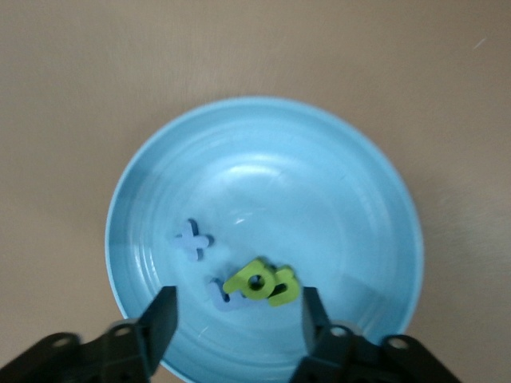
Estimate the sideways and vertical offset of the blue plate at pixel x=274, y=175 from the gripper's line of sight. 0.8 inches right, 2.8 inches up.
How far must you still advance to be level with the blue plate at pixel x=274, y=175? Approximately 1.9 inches.
